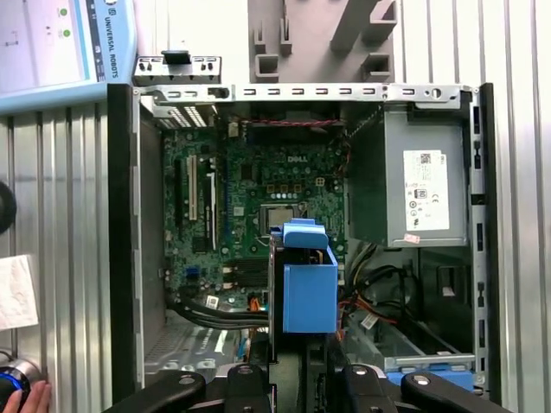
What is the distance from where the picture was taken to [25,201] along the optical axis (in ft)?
1.542

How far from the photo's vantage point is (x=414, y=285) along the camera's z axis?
475mm

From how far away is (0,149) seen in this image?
47.1 cm

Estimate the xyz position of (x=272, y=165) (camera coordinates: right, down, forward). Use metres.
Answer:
(-0.003, -0.056, 0.467)

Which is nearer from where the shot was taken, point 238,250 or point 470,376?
point 470,376

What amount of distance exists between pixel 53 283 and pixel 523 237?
2.220ft

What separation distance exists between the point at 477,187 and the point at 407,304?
0.215 m

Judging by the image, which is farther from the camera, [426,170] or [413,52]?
[413,52]

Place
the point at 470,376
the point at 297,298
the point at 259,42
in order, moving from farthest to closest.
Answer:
1. the point at 259,42
2. the point at 470,376
3. the point at 297,298

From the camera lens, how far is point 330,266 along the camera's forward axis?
123mm

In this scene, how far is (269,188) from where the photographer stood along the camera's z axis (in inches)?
18.13

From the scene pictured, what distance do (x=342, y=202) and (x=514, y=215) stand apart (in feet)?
0.856

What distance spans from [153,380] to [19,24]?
1.578 ft

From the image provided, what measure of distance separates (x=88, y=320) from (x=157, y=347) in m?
0.164

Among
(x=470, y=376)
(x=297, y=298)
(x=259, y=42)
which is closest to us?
(x=297, y=298)

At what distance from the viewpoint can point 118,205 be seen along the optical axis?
304 millimetres

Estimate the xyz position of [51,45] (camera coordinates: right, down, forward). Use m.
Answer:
(-0.295, -0.213, 0.449)

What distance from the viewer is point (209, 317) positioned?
0.391 meters

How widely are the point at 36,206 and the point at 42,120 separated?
0.393 feet

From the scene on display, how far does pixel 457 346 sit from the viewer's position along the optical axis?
35.9 cm

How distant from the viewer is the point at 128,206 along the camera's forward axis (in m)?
0.305

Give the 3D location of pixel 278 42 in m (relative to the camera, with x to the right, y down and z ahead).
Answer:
(0.004, -0.230, 0.481)
